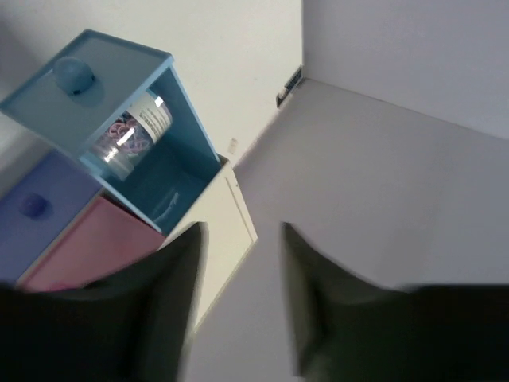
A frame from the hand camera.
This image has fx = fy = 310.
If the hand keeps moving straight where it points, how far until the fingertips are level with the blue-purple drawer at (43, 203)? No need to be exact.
8 centimetres along the approach axis.
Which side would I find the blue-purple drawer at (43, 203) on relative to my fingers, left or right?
Going by the photo, left.
